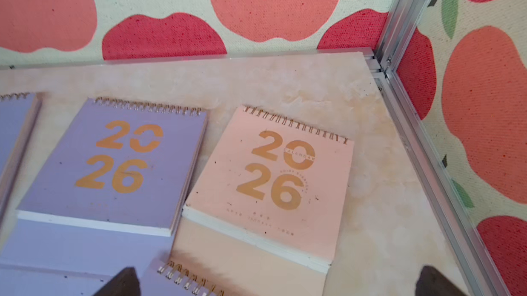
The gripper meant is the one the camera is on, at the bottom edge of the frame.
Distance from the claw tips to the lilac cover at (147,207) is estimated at 21.8 cm.
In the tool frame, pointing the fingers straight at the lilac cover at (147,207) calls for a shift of 12.4 cm to the left and 10.2 cm down.
